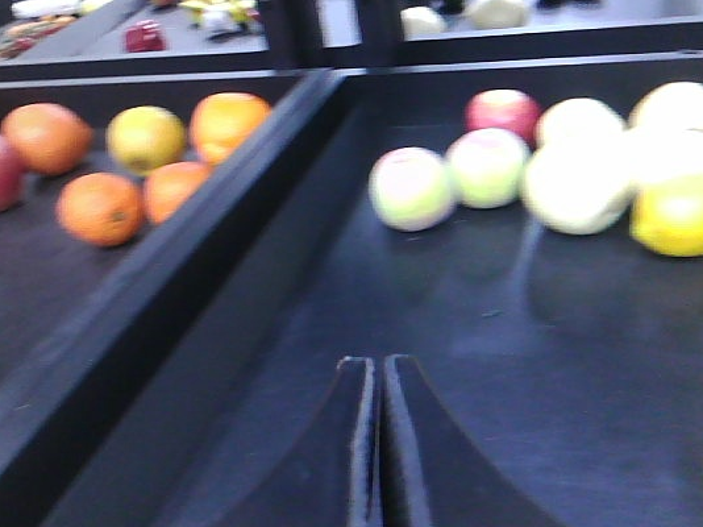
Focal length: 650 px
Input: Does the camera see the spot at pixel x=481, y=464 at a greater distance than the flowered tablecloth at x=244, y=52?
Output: I can't see the flowered tablecloth here.
Input: Where in the image do you see a pale fruit, and how far from the camera (in metres)?
Output: x=489, y=170, 0.599 metres
Input: please estimate depth for the red apple at x=502, y=112
Output: 0.665 metres.
